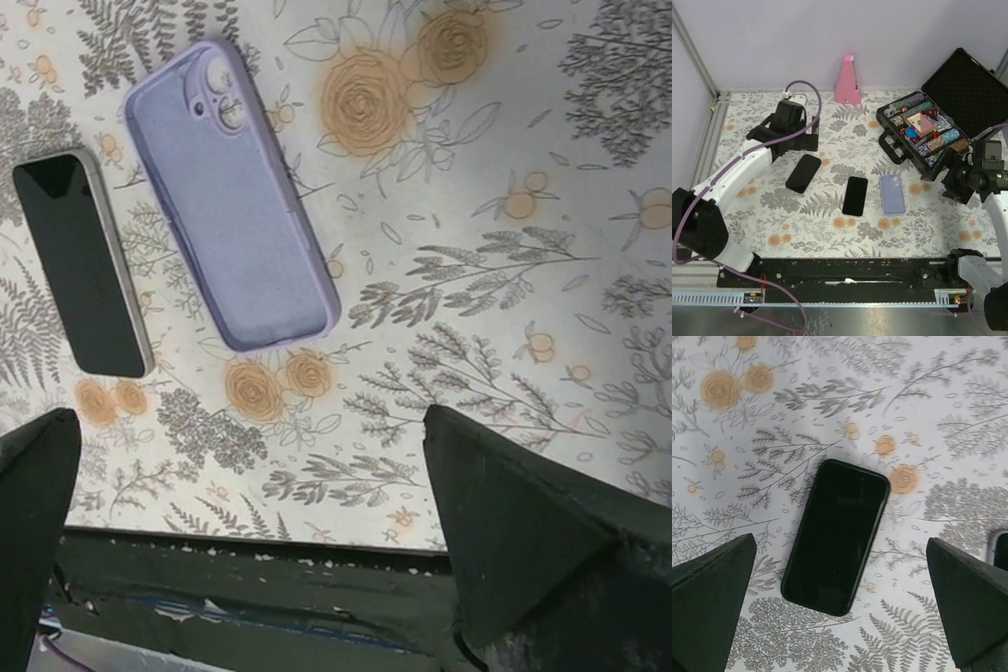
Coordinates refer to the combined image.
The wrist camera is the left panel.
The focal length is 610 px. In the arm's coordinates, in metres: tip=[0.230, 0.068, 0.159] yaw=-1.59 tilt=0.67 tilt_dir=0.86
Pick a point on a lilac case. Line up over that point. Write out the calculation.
Lilac case: at (248, 231)
Where the gripper would land: (435, 249)
Error right in the picture ~ -0.096 m
Error up in the picture ~ -0.006 m, ignoring height (the point only appears above the landing spot because of the viewpoint)
Picture right, in the arm's axes = (cos(yaw), sin(yaw)) = (cos(-1.59), sin(-1.59)) = (-0.019, -1.000)
Picture up, in the arm's axes = (-sin(yaw), cos(yaw)) = (1.000, -0.019)
Move = error right * picture right + error up * picture up = -0.096 * (-0.019, -1.000) + (-0.006) * (1.000, -0.019) = (-0.004, 0.096) m
New position = tip + move = (0.230, 0.068) + (-0.004, 0.096) = (0.226, 0.164) m
Length of the move = sqrt((-0.004)**2 + 0.096**2) = 0.096 m
Lined up before moving (within 0.02 m)? 0.096 >= 0.02, so no
